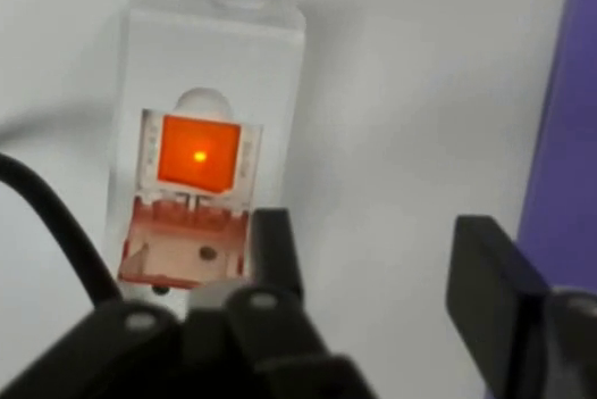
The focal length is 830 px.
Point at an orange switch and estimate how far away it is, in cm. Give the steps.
Position in the image: (199, 142)
Endpoints: (161, 149), (236, 160)
Size in the image = sqrt((236 - 161)^2 + (160 - 149)^2) = 76 px
Physical size: about 2.2 cm
Distance from the camera = focal length * physical size / size in the image = 830 * 2.2 / 76 = 24.0 cm
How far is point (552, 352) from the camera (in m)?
0.12
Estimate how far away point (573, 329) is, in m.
0.12
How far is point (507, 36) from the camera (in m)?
0.26
